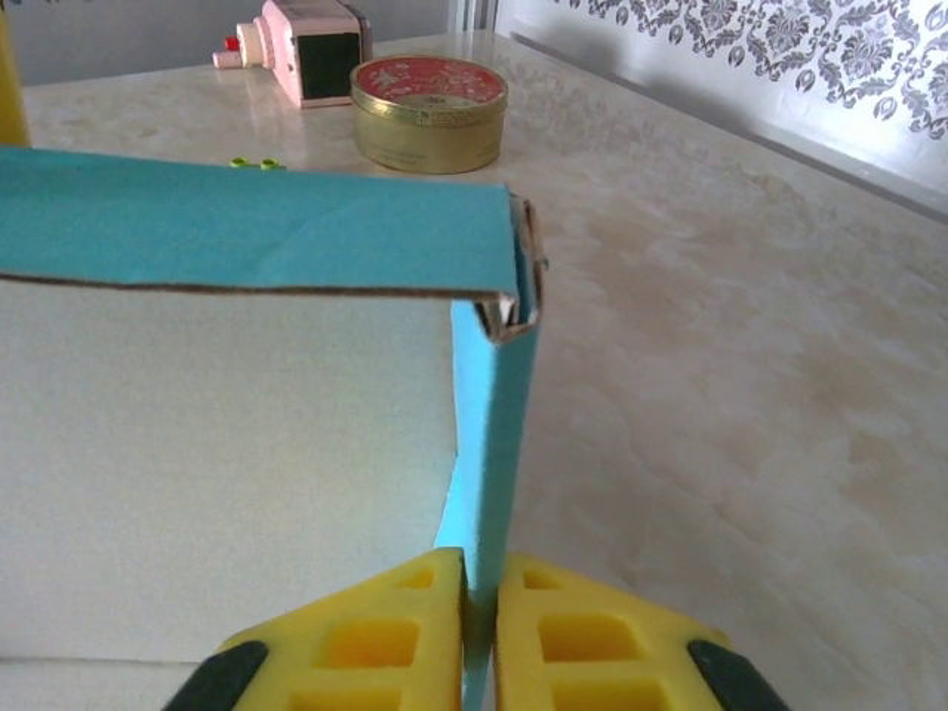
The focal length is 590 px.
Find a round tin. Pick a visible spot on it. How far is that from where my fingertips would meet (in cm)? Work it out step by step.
Where the fingertips would meet: pixel (478, 582), depth ~ 9.3 cm
Round tin: pixel (430, 110), depth ~ 32.8 cm
Ahead = object depth - fingertip depth = 32.8 - 9.3 = 23.5 cm
Right of the fingertips ~ -2.5 cm
Down from the fingertips ~ -17.7 cm
Total distance = sqrt(ahead**2 + right**2 + down**2) = sqrt(23.5**2 + (-2.5)**2 + (-17.7)**2) = 29.5 cm
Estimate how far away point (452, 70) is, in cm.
37.9
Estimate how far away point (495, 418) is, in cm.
5.4
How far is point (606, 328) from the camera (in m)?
0.26
